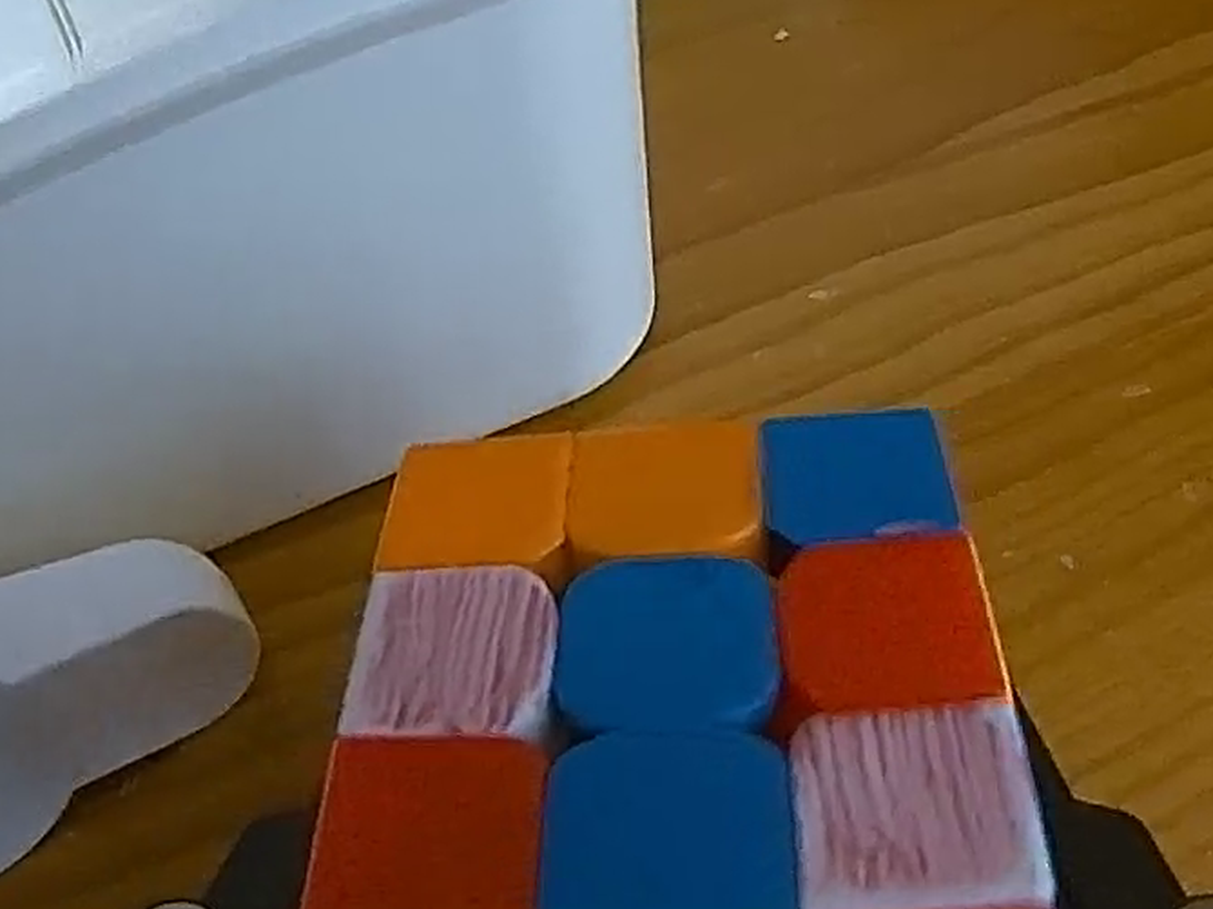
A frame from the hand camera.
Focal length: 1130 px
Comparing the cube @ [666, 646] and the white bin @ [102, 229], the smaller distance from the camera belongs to the cube.
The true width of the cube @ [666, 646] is 1.7 centimeters.
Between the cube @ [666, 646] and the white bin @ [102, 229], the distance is 8.5 centimeters.
